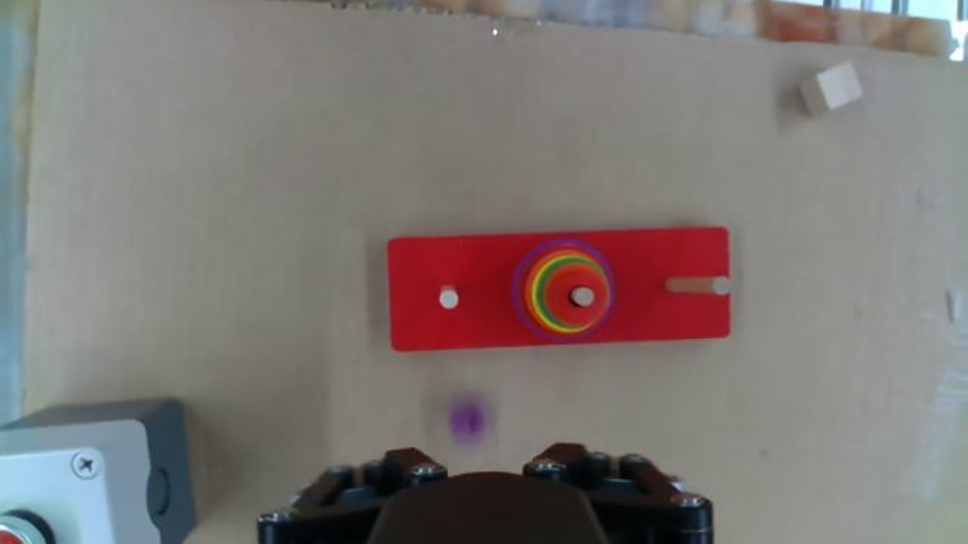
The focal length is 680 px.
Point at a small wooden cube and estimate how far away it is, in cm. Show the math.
Position in the image: (832, 91)
Edge pixels: (823, 72), (839, 106)
Size in the image = sqrt((839 - 823)^2 + (106 - 72)^2) = 38 px
Real size ≈ 1.9 cm
Depth = focal length * real size / size in the image = 680 * 1.9 / 38 = 34.0 cm
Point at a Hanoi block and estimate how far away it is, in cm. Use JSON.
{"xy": [566, 313], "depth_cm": 31.1}
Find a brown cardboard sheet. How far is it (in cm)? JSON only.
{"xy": [227, 180], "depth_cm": 35.1}
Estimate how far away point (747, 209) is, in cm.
37.2
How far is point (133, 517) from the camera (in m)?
0.293
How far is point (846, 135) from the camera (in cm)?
37.5
